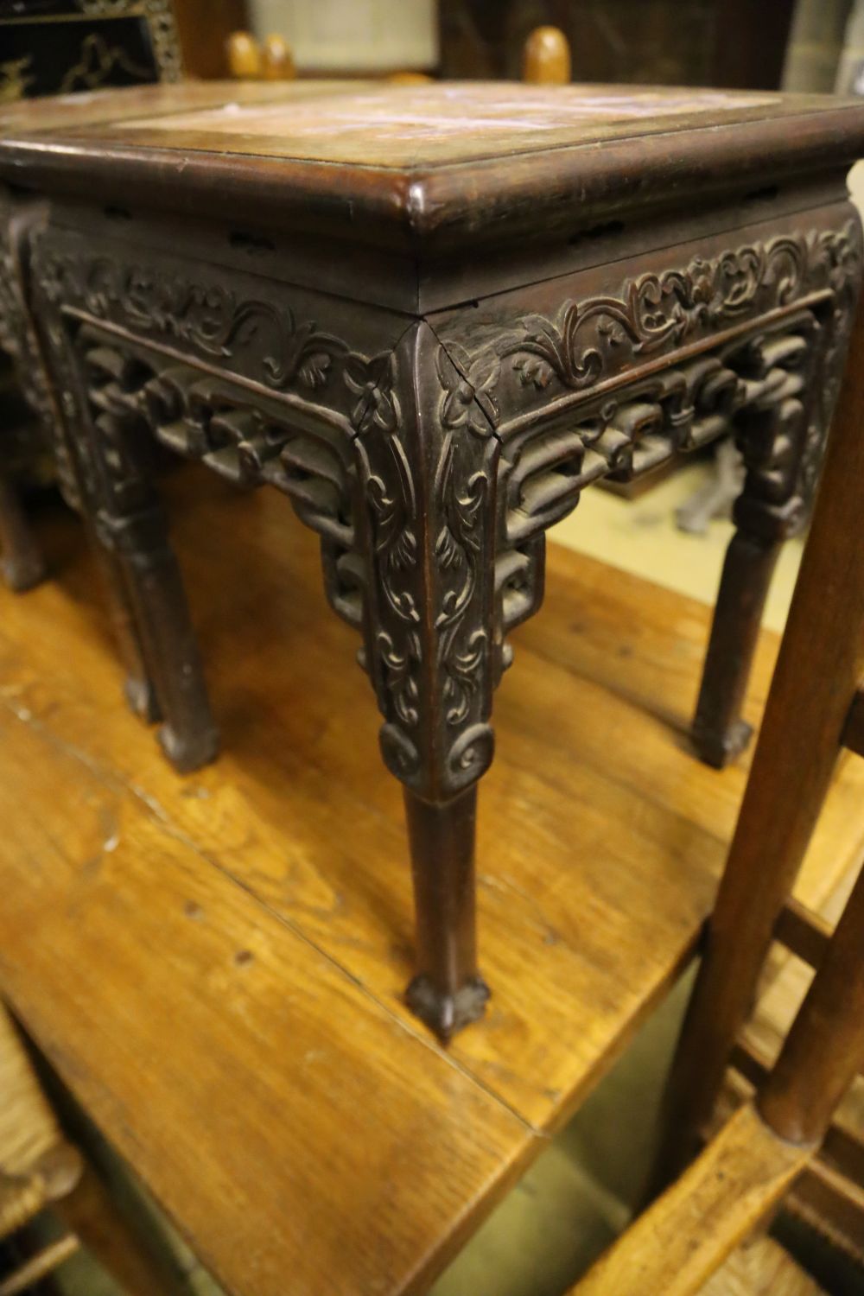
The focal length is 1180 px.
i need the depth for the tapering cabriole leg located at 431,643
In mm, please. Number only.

567

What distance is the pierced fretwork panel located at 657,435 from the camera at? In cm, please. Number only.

69.4

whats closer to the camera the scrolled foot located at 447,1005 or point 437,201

point 437,201

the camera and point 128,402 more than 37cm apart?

yes

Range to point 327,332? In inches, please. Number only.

21.6

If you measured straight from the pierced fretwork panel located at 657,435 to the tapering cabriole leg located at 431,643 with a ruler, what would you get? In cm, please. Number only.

22.1

